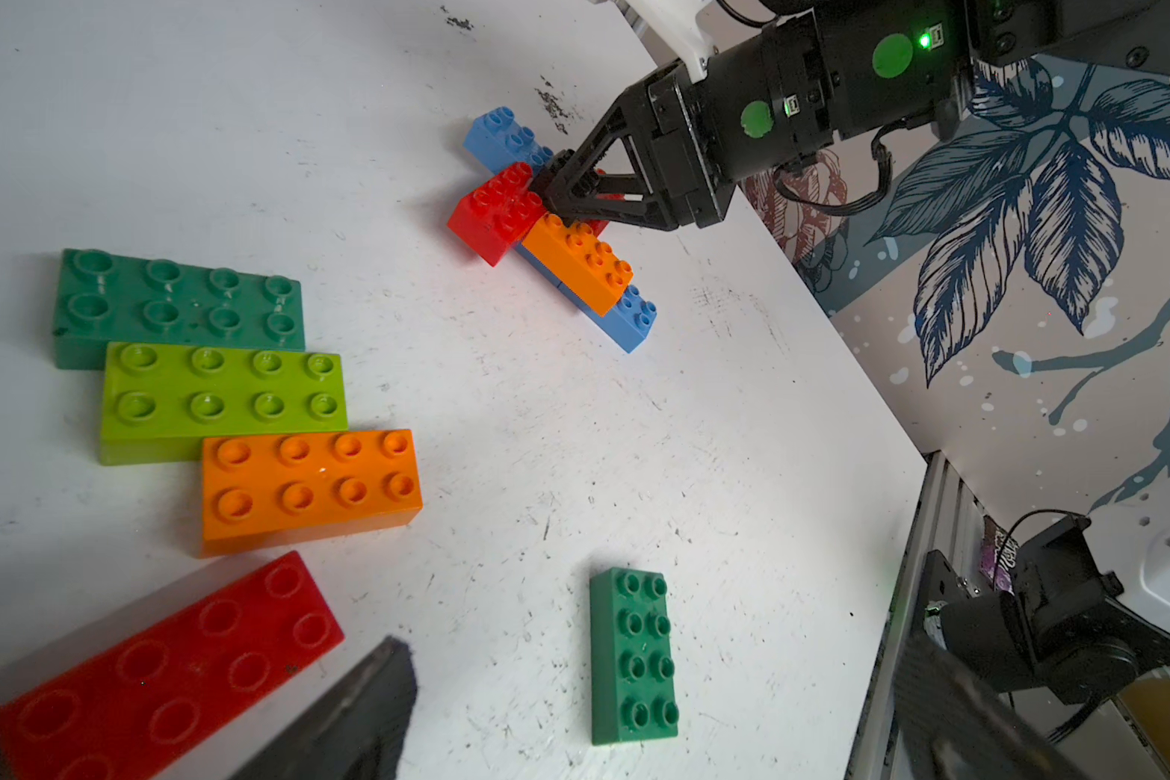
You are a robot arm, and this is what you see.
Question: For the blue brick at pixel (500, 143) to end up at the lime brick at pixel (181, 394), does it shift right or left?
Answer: left

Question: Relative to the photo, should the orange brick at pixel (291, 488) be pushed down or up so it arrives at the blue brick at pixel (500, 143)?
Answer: up

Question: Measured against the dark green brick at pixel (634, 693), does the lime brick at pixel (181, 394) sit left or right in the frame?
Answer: left

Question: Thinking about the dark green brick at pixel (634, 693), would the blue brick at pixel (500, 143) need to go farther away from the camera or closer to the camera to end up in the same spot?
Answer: closer

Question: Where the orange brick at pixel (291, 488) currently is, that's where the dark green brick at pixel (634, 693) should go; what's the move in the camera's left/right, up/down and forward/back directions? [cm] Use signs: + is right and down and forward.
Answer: [-11, -9, -5]

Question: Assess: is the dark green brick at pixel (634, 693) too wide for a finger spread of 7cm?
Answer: No

